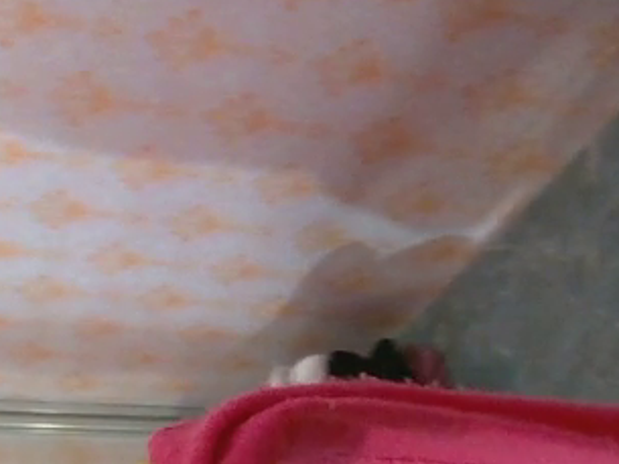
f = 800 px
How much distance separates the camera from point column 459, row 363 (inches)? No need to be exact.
around 32 inches
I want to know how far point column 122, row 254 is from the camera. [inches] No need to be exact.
around 29 inches
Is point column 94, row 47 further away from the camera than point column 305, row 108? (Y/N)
N
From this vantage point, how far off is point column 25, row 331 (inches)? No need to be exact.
around 33 inches
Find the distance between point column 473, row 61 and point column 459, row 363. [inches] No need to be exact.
around 13 inches
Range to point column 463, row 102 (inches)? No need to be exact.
around 25 inches
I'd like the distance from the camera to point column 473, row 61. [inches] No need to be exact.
around 24 inches
